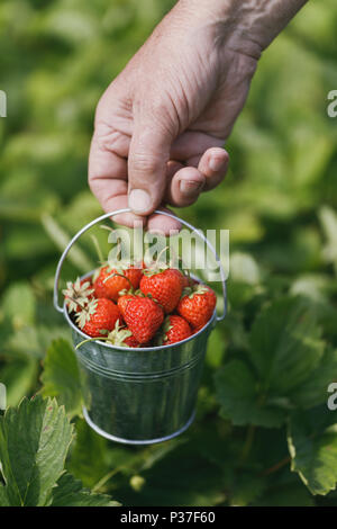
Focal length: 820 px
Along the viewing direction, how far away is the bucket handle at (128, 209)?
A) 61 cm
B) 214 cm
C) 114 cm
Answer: A)
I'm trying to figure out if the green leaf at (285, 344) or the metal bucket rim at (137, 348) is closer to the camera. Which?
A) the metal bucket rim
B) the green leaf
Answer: A)
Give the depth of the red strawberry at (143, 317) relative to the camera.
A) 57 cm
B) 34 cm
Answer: A)
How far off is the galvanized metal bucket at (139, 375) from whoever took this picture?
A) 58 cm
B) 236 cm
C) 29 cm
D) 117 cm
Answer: A)
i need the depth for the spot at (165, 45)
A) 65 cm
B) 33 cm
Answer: A)
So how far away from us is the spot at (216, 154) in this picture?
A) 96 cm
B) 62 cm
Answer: B)
